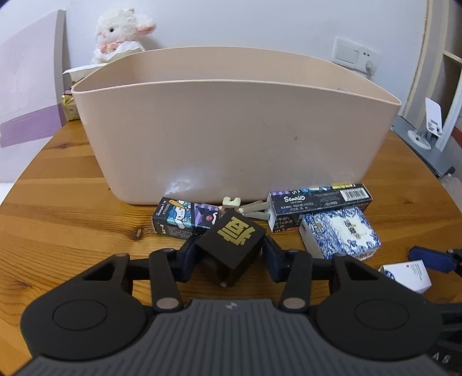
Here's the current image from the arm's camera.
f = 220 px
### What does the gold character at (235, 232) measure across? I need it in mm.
16 mm.

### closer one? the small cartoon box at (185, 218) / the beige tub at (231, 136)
The beige tub.

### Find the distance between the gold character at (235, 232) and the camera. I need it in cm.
13.8 cm.

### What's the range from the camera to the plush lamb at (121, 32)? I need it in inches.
13.3 in.

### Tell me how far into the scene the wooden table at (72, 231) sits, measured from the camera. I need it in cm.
16.5 cm.

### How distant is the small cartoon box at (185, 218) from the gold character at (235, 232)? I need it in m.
0.044 m.

